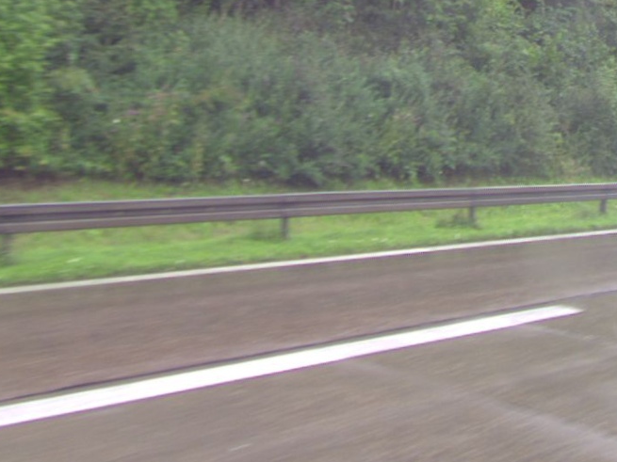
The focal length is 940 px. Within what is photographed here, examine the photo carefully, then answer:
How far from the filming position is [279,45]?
21.7 m

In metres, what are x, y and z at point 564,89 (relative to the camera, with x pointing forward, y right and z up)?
(27.42, 7.50, 3.99)

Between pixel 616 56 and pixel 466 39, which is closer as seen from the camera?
pixel 466 39

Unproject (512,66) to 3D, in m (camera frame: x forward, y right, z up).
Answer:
(26.95, 5.89, 4.59)

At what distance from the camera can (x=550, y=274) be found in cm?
1060

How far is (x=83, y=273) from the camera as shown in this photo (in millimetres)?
10163

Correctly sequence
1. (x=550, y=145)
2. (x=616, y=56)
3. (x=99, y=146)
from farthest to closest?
(x=616, y=56), (x=550, y=145), (x=99, y=146)

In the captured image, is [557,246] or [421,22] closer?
[557,246]

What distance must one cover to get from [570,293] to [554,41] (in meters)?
19.0

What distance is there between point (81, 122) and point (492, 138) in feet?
36.0

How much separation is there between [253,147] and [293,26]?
18.7ft

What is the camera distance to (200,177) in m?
17.9

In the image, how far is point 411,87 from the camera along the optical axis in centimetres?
2194

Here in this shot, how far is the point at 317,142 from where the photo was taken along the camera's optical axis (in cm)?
1899

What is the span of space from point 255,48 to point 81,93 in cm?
691

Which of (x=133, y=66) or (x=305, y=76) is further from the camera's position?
(x=305, y=76)

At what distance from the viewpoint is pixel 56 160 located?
15576 millimetres

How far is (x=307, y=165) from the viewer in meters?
18.7

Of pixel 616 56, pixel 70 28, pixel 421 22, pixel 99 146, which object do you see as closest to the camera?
pixel 99 146

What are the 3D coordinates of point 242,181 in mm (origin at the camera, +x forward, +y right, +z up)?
(18452, -1303, 965)

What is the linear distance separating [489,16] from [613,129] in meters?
4.71

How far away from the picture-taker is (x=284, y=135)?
19.0 m

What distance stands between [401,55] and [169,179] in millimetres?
8993
